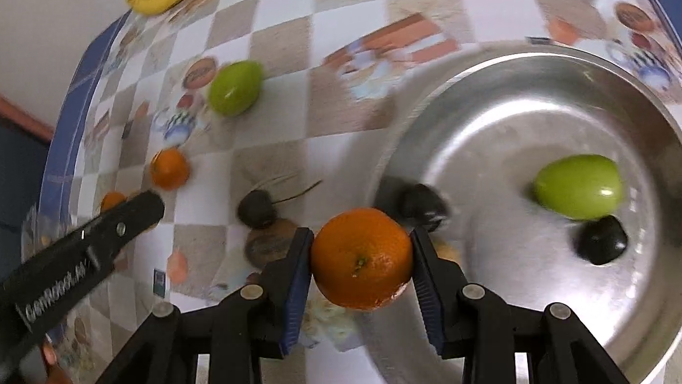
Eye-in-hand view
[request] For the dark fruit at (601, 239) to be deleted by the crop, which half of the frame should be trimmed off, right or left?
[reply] right
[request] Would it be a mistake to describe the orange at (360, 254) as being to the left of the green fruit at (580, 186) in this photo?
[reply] no
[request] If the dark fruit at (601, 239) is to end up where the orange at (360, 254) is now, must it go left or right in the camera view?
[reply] left
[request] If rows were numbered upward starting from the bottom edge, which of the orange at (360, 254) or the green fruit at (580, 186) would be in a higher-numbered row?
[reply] the green fruit
